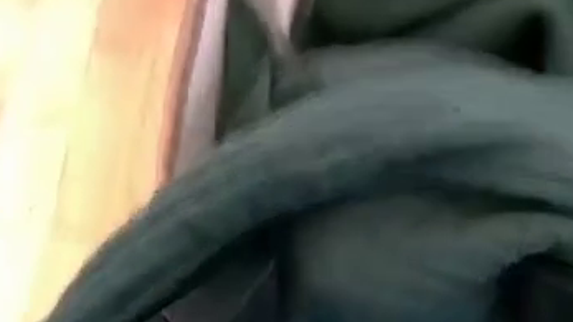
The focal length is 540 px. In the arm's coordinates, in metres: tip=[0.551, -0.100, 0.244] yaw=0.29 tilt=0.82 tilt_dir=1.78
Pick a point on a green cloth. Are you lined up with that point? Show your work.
Green cloth: pixel (415, 220)
Spot straight below the gripper: (396, 277)
Offset right in the picture ≈ 0.001 m
Offset up in the picture ≈ 0.006 m
Picture right, in the arm's axes = (cos(yaw), sin(yaw)) = (cos(0.29), sin(0.29)) = (0.958, 0.286)
Picture up, in the arm's axes = (-sin(yaw), cos(yaw)) = (-0.286, 0.958)
Move = offset right × picture right + offset up × picture up = 0.001 × (0.958, 0.286) + 0.006 × (-0.286, 0.958) = (-0.001, 0.006) m
New position = tip + move = (0.551, -0.100) + (-0.001, 0.006) = (0.550, -0.094) m
Length of the move = √((-0.001)² + 0.006²) = 0.006 m
Lined up (within 0.02 m)? 0.006 < 0.02, so yes
